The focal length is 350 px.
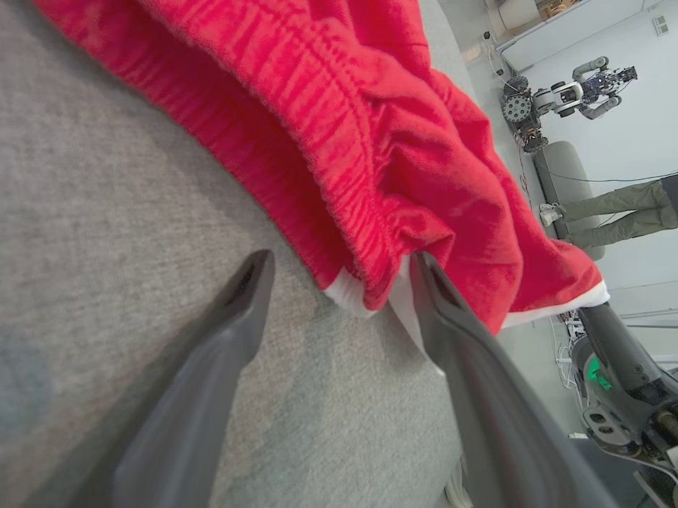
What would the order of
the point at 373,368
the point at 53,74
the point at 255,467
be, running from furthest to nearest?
the point at 373,368
the point at 255,467
the point at 53,74

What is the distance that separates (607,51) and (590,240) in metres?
1.629

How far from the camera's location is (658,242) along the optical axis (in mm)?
2702

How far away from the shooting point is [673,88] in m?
2.557

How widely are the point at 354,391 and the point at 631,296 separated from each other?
3.612 metres

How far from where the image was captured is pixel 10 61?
5.5 centimetres

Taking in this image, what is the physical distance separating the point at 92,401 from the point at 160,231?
0.035 meters

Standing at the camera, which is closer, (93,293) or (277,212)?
(93,293)

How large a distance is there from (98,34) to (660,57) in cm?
391.0

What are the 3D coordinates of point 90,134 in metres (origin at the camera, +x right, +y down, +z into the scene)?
(-0.049, -0.024, 0.065)

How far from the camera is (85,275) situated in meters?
0.061

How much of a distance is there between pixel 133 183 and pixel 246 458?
0.224 feet

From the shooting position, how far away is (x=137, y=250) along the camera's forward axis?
0.070 m

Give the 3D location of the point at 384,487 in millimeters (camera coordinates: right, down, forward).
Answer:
(16, 84, 125)

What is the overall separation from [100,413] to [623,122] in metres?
3.733

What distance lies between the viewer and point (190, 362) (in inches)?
2.61

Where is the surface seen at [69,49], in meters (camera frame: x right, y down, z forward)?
(-0.053, -0.041, 0.063)

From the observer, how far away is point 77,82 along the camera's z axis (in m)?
0.064

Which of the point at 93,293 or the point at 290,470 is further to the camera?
the point at 290,470

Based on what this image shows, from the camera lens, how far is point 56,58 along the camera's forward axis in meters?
0.061

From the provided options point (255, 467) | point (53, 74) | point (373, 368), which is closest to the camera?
point (53, 74)

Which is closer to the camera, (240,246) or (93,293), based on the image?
(93,293)

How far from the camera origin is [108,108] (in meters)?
0.069
